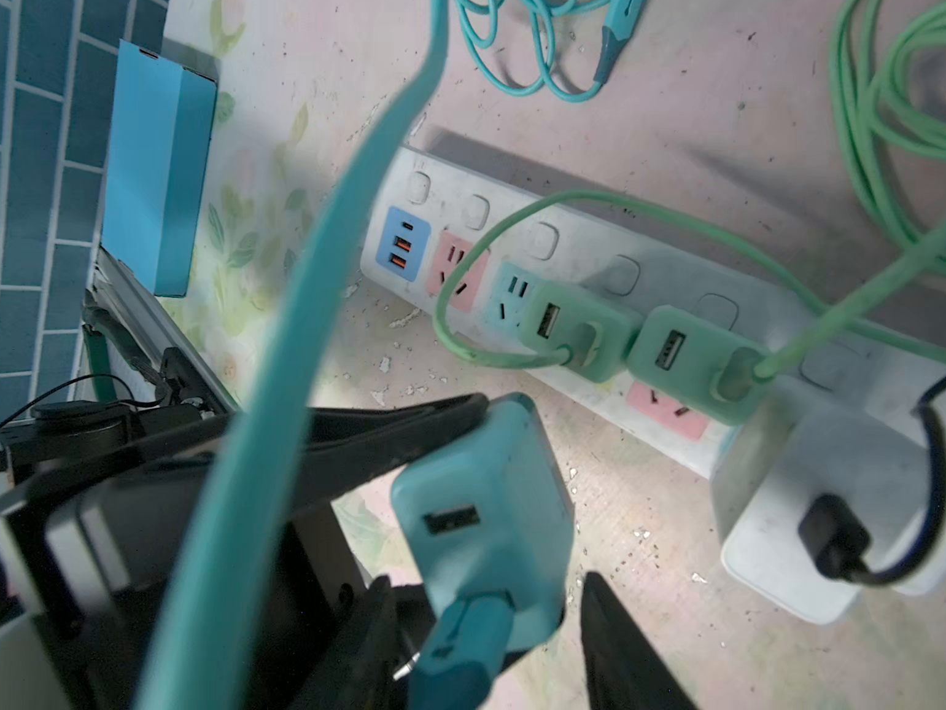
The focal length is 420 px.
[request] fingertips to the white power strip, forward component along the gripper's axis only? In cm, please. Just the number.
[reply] 9.2
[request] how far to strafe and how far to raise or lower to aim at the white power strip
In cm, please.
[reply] 11.1 right, 3.1 up
